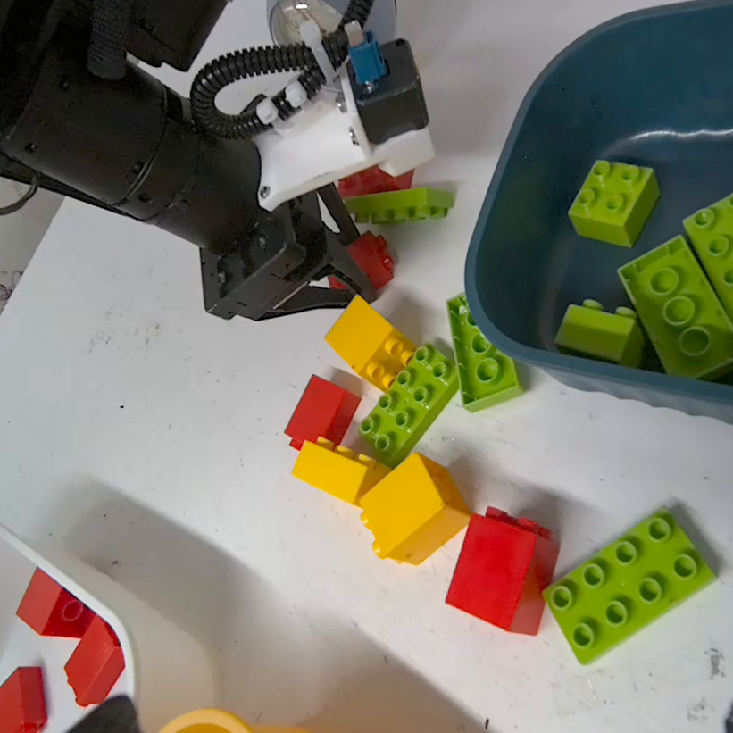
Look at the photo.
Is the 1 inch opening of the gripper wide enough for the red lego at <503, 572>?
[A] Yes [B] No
B
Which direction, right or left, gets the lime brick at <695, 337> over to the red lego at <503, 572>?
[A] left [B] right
A
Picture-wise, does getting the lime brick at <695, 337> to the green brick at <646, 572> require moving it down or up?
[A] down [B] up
A
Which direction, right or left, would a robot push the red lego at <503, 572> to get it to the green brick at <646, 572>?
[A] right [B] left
A
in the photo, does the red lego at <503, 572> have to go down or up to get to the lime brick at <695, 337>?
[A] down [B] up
B
